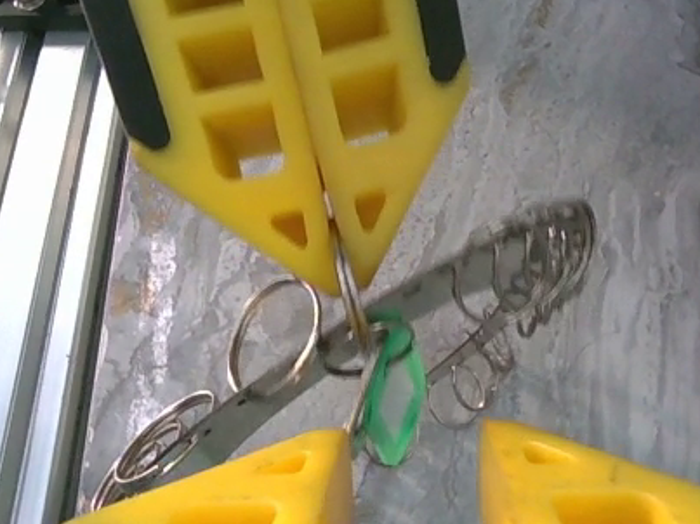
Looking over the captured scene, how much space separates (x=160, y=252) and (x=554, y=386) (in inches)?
6.35

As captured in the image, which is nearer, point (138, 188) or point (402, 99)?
point (402, 99)

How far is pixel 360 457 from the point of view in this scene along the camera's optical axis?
0.797 ft

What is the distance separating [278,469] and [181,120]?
4.9cm

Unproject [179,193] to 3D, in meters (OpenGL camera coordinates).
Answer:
(-0.024, 0.010, -0.099)

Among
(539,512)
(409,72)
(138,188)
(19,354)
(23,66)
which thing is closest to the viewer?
(539,512)

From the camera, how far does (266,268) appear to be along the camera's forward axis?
27.3cm

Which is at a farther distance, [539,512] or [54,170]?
[54,170]

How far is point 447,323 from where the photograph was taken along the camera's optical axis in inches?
10.26

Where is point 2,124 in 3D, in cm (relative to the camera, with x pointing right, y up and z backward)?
(-15.2, 6.1, -30.5)

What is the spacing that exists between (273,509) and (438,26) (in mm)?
67

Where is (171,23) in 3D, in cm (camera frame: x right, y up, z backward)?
(-2.4, 3.3, -9.2)

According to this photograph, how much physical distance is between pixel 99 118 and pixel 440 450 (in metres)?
0.202

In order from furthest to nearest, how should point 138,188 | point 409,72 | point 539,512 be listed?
1. point 138,188
2. point 409,72
3. point 539,512

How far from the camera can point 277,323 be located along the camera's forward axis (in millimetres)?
264

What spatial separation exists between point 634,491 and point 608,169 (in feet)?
0.775

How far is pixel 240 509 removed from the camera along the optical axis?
0.076m

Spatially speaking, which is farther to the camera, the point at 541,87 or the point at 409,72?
the point at 541,87

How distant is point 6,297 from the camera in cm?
27.5

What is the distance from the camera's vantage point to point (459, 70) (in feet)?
0.320

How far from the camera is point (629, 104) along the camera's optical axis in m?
0.295

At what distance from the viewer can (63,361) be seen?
0.867ft

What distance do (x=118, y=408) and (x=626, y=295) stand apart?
0.195 metres
